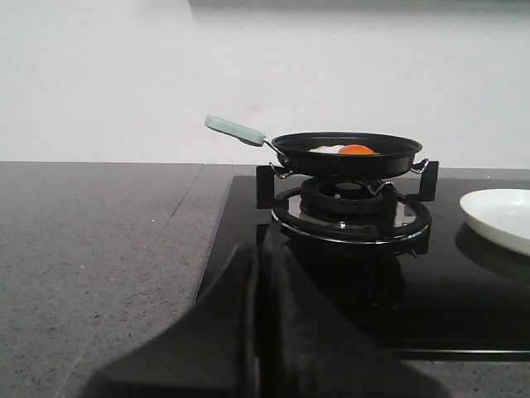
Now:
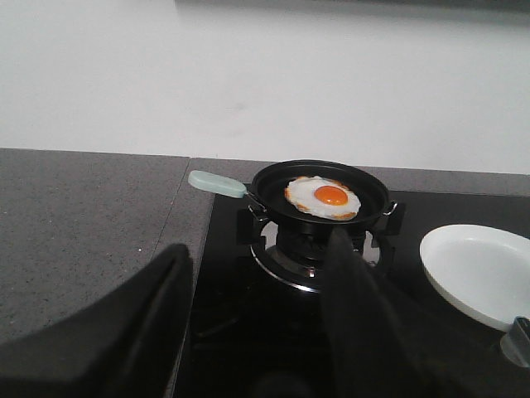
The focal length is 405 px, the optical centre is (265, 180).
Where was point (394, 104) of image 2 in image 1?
[410, 99]
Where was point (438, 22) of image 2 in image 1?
[446, 13]
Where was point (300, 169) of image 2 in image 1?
[320, 141]
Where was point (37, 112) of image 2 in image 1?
[53, 122]
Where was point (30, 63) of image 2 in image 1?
[49, 71]
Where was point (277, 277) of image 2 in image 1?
[305, 233]
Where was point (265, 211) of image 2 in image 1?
[286, 161]
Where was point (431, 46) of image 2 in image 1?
[441, 37]
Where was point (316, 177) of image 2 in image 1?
[339, 145]
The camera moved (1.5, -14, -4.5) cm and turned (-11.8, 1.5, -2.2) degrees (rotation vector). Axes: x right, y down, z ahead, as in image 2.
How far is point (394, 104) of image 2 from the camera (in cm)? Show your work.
Match in image 1: (410, 99)
Lens distortion: small
With the camera's turn undone = (410, 99) rotated by (11.8, -1.5, 2.2) degrees = (412, 14)
Disparity in y = 14 − 104 = -90 px
Pixels from centre = 14 − 180 = -166 px
Depth = (focal length × move down − pixels from centre × move ahead) / disparity = (405 × (-14) − (-166) × (-4.5)) / (-90) = (-5670 − 747) / (-90) = -6417 / (-90) = 71.3 cm
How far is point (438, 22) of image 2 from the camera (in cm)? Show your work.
Match in image 1: (446, 13)
Lens distortion: small
With the camera's turn undone = (446, 13) rotated by (11.8, -1.5, 2.2) degrees = (462, -84)
Disparity in y = -84 − 22 = -106 px
Pixels from centre = -84 − 180 = -264 px
Depth = (focal length × move down − pixels from centre × move ahead) / disparity = (405 × (-14) − (-264) × (-4.5)) / (-106) = (-5670 − 1188) / (-106) = -6858 / (-106) = 64.7 cm
